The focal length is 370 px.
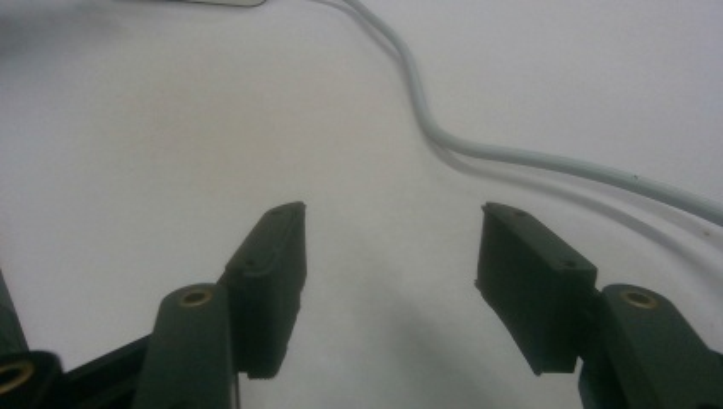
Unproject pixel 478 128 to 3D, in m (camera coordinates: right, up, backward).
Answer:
(0.067, 0.043, -0.212)

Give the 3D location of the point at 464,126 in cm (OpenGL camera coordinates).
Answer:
(6.0, 4.4, -21.3)

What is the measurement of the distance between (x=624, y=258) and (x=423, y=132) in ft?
0.378

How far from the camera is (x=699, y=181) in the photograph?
18.3cm

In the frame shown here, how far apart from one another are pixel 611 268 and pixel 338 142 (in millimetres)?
144

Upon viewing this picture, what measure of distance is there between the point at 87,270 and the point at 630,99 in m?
0.307

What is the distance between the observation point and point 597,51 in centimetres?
25.7

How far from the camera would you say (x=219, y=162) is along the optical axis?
0.199 meters

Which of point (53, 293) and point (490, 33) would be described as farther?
point (490, 33)

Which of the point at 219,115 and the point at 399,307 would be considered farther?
the point at 219,115

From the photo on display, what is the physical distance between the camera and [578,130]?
0.686 ft

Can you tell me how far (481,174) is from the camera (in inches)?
7.55

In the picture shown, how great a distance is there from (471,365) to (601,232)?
0.089 metres

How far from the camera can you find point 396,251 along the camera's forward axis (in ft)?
0.544

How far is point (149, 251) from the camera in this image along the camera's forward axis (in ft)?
0.557

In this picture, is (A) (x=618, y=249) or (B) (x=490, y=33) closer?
(A) (x=618, y=249)

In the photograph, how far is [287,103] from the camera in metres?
0.228
